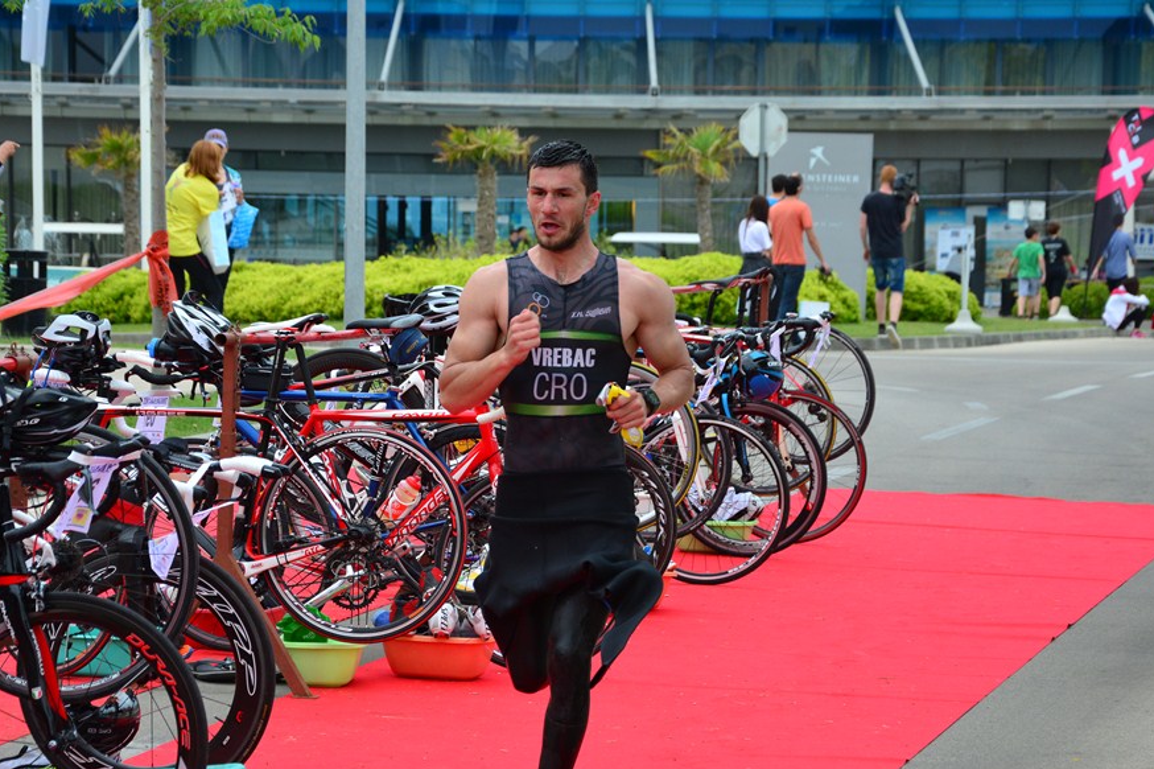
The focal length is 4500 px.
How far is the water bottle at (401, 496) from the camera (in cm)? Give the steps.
Edges: (418, 475), (382, 520)
Physical size parallel to the image plane ≈ 18.5 cm
Apparent size = √((418 − 382)² + (520 − 475)²) = 58 px
Depth = focal length × physical size ÷ apparent size = 4500 × 18.5 ÷ 58 = 1435.3 cm
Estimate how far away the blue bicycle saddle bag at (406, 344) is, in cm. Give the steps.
Edges: (390, 346), (428, 346)
Physical size parallel to the image plane ≈ 13.3 cm
Apparent size = 428 − 390 = 38 px
Depth = focal length × physical size ÷ apparent size = 4500 × 13.3 ÷ 38 = 1575.0 cm
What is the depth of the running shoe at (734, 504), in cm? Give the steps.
Edges: (711, 519), (764, 502)
Physical size parallel to the image plane ≈ 24.1 cm
Apparent size = √((764 − 711)² + (519 − 502)²) = 56 px
Depth = focal length × physical size ÷ apparent size = 4500 × 24.1 ÷ 56 = 1936.6 cm
